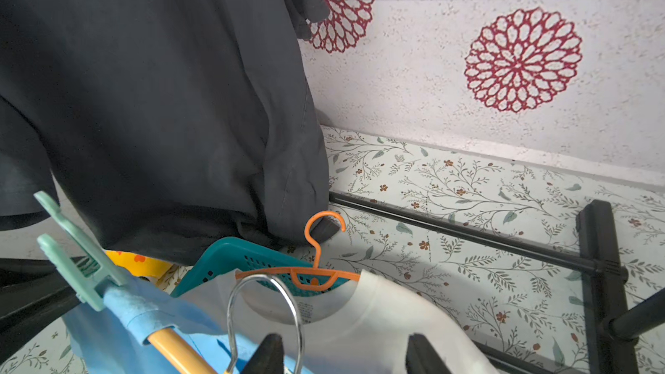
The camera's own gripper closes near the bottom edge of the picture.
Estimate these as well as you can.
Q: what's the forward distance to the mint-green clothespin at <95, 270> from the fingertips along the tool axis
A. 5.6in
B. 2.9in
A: B
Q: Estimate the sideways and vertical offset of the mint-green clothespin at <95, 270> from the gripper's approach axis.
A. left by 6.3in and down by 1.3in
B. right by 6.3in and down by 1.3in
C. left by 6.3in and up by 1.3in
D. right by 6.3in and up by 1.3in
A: A
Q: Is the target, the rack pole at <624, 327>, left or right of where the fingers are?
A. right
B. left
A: A
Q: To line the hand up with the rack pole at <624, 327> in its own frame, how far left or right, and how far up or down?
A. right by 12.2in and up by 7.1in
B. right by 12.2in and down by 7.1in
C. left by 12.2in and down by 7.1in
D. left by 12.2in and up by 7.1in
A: B
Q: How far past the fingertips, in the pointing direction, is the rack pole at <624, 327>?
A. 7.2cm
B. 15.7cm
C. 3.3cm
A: B
